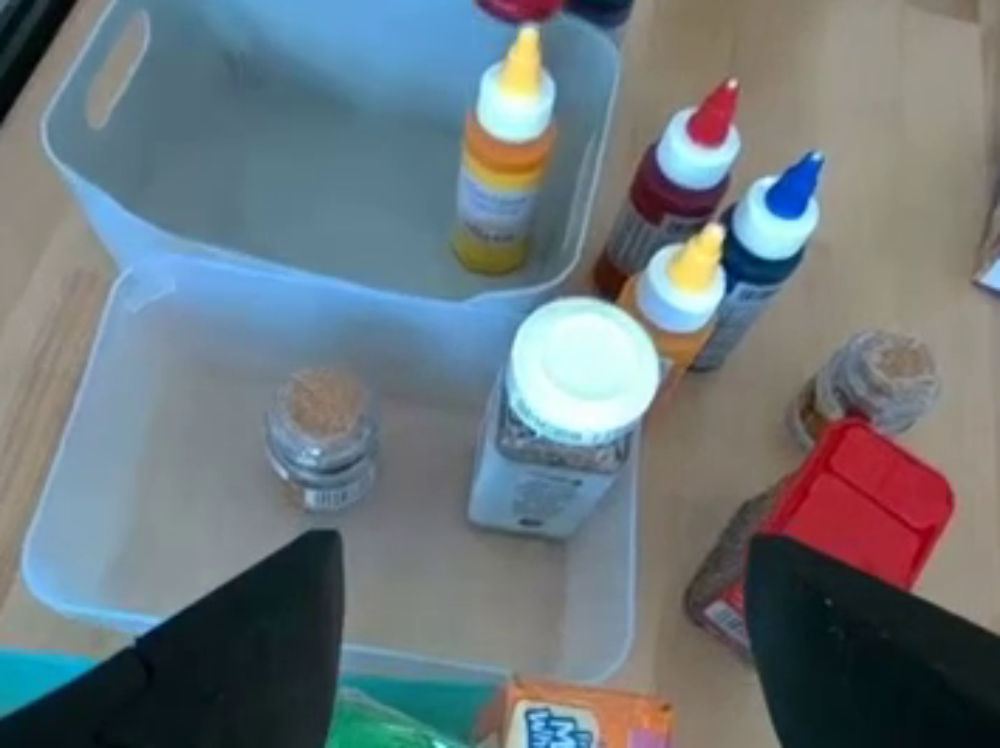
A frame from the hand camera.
If I poke the left side of the small jar at (x=323, y=407), as seen in the image, does it move closer to the white-capped jar at (x=580, y=376)?
(A) no
(B) yes
Answer: B
Reading the objects left to right like words in a sentence, does the white-capped jar at (x=580, y=376) come after or before the small jar at (x=323, y=407)?
(A) after
(B) before
Answer: A
